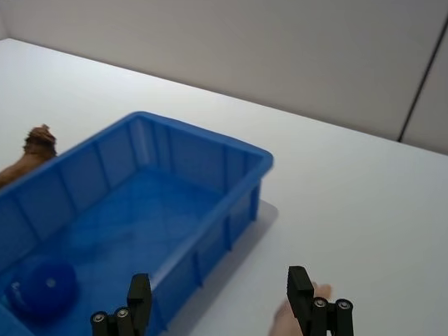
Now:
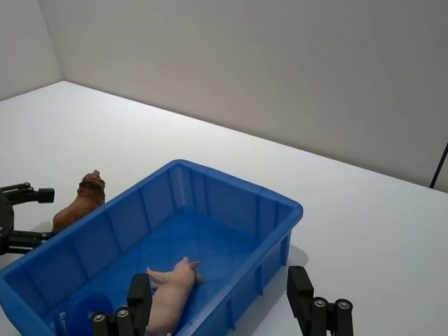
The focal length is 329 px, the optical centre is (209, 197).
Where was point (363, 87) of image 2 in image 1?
[333, 37]
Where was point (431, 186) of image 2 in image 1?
[400, 139]
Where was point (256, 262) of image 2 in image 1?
[224, 211]
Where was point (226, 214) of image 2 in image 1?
[191, 170]
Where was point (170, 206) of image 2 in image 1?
[131, 164]
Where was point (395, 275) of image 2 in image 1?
[366, 226]
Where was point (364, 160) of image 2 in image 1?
[333, 116]
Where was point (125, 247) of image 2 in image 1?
[81, 207]
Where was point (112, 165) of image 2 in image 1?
[67, 125]
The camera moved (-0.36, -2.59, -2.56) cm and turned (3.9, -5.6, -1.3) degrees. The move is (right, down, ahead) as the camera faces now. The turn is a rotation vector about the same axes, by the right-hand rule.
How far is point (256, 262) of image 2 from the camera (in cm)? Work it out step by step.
In image 1: (224, 211)
Lens distortion: small
Corrected for the turn = (224, 211) rotated by (-3.9, 5.6, 1.3) degrees = (256, 234)
Shift in y = 234 - 262 = -28 px
Pixels from centre = 234 - 197 = 37 px
Depth = (focal length · move down - pixels from centre · move ahead) / shift = (329 · (-2.59) - 37 · (-2.56)) / (-28) = (-852.11 - (-94.72)) / (-28) = -757.39 / (-28) = 27.0 cm
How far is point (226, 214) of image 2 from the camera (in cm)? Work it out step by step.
In image 1: (191, 170)
Lens distortion: small
Corrected for the turn = (191, 170) rotated by (-3.9, 5.6, 1.3) degrees = (224, 192)
Shift in y = 192 - 214 = -22 px
Pixels from centre = 192 - 197 = -5 px
Depth = (focal length · move down - pixels from centre · move ahead) / shift = (329 · (-2.59) - (-5) · (-2.56)) / (-22) = (-852.11 - 12.8) / (-22) = -864.91 / (-22) = 39.3 cm
